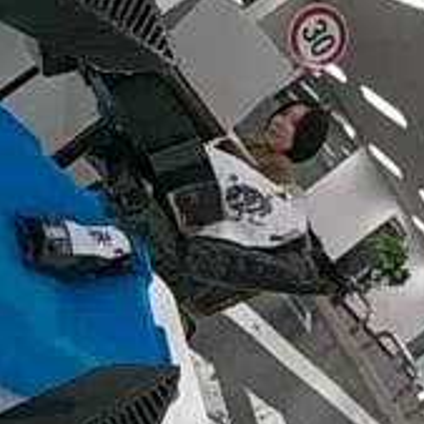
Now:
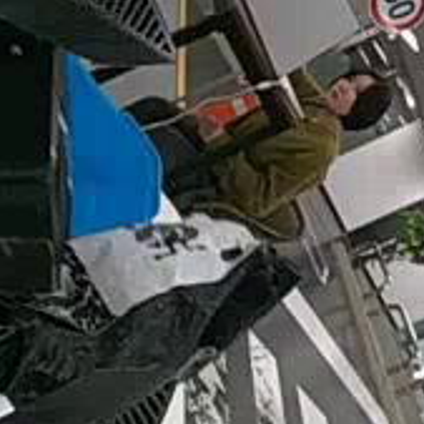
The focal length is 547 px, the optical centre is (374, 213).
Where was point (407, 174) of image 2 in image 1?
[364, 201]
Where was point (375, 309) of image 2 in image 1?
[365, 342]
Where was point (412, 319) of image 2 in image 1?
[404, 342]
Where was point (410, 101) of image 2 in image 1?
[349, 131]
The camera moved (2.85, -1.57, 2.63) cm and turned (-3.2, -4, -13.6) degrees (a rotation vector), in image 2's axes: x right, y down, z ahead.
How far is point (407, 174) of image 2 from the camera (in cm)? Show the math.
Same point in image 1: (364, 201)
Lens distortion: small
Without the rotation = (364, 201) rotated by (3.2, 4, 13.6) degrees = (409, 173)
Shift in x = 409 - 407 = 2 px, too small to triangulate
Depth by eye ≈ 845.7 cm
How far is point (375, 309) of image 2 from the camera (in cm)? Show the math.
Same point in image 1: (365, 342)
Lens distortion: small
Without the rotation = (365, 342) rotated by (3.2, 4, 13.6) degrees = (377, 309)
Shift in x = 377 - 375 = 2 px, too small to triangulate
Depth by eye ≈ 820.3 cm
